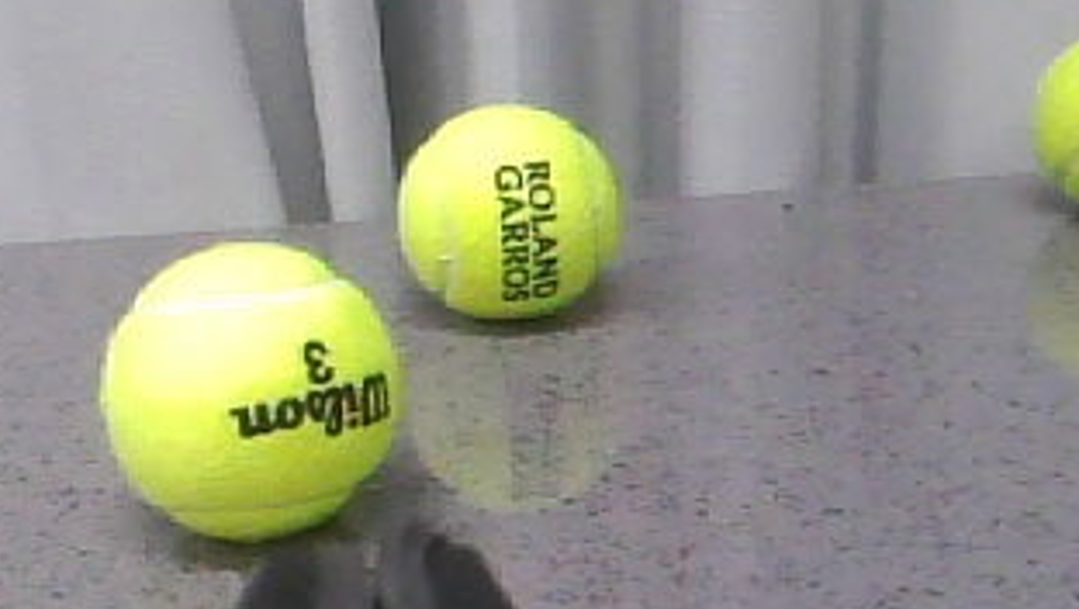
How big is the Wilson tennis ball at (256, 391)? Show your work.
True span ≈ 6.6 cm
Endpoints: (102, 391), (399, 391)
Span in the image = 399 - 102 = 297 px
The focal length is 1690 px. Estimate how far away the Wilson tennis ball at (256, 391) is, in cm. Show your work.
Depth = focal length * true span / span in the image = 1690 * 6.6 / 297 = 37.6 cm
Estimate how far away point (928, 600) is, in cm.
34.6
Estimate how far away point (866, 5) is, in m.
0.670
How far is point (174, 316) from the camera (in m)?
0.370
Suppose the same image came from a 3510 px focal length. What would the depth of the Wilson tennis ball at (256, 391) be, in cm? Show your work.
Depth = focal length * true span / span in the image = 3510 * 6.6 / 297 = 78.0 cm
